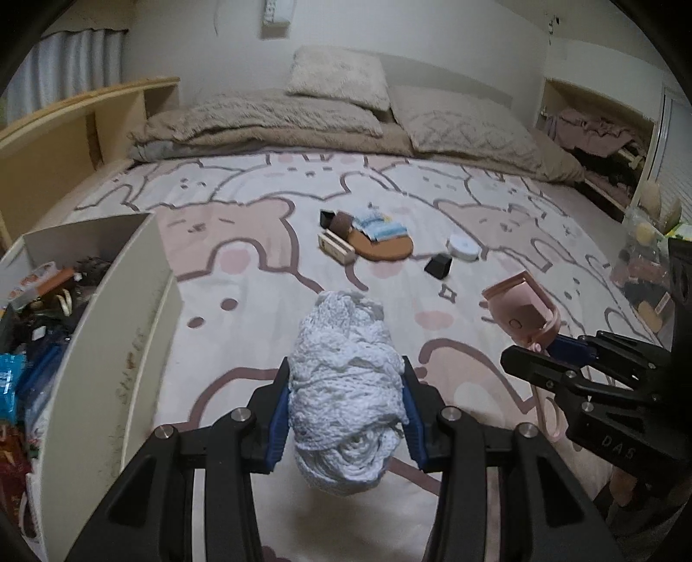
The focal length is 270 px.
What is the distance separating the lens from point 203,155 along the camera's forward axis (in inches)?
25.81

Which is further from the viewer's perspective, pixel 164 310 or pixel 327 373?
pixel 164 310

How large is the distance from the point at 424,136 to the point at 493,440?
3.066 feet

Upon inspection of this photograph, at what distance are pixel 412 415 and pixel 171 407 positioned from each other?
0.202 m

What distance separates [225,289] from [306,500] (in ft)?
0.792

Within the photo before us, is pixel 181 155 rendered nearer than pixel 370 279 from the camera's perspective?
No

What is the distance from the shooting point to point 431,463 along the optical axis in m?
0.063

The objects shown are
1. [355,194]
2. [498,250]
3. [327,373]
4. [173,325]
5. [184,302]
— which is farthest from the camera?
[355,194]

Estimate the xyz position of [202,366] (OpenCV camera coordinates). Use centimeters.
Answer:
(-13.0, 6.4, 21.4)

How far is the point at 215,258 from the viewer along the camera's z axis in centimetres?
33.7

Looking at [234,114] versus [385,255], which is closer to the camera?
[385,255]

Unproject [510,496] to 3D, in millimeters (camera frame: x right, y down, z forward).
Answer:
(47, 56, 47)

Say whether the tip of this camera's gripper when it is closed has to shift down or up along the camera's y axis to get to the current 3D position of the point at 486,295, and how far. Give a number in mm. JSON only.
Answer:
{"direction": "up", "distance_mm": 36}

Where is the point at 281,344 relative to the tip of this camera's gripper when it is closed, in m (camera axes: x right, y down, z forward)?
(-0.058, 0.011, 0.115)

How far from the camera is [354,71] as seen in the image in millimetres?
713

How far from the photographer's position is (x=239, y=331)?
0.252 metres

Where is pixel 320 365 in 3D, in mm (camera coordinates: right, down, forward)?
(-8, 24, 89)

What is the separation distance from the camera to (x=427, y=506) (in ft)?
0.466

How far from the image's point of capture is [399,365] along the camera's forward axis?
10.0cm

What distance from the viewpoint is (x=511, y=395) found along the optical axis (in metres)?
0.212

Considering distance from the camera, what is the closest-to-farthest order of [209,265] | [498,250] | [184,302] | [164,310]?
[164,310]
[184,302]
[209,265]
[498,250]

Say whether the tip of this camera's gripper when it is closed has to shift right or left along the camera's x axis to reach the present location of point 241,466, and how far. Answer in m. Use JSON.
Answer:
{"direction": "left", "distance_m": 0.027}

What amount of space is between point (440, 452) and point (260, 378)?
184 millimetres

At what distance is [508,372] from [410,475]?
0.105 meters

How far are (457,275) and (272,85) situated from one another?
45.02 inches

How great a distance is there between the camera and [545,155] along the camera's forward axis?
0.837m

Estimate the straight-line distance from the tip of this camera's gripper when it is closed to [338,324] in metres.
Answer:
0.037
